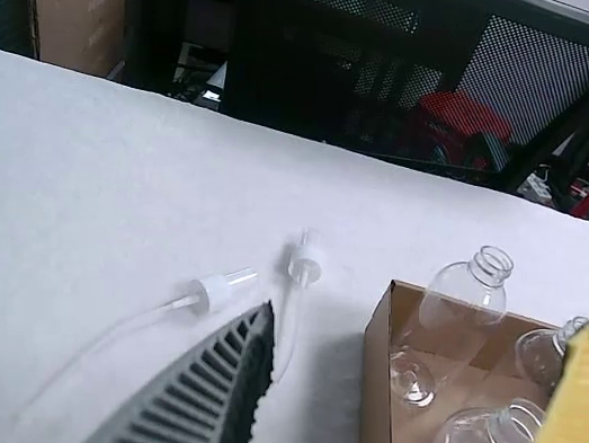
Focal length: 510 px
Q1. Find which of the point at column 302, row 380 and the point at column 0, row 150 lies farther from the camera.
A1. the point at column 0, row 150

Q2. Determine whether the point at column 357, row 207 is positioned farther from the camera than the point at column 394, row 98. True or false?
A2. false

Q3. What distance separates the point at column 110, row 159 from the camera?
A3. approximately 41.8 cm

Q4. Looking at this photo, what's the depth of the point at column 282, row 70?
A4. approximately 63.1 cm

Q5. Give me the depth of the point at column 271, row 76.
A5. approximately 64.3 cm

